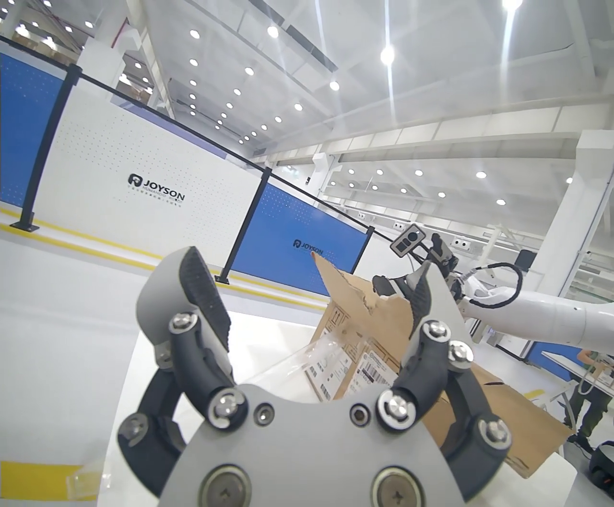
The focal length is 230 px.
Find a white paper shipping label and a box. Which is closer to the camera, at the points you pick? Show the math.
White paper shipping label: at (327, 374), depth: about 41.1 cm
Box: at (371, 328), depth: about 33.9 cm
Depths: 33.9 < 41.1
Closer to the camera: box
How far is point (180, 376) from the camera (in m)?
0.066
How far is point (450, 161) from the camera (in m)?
5.696
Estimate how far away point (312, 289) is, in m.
2.795
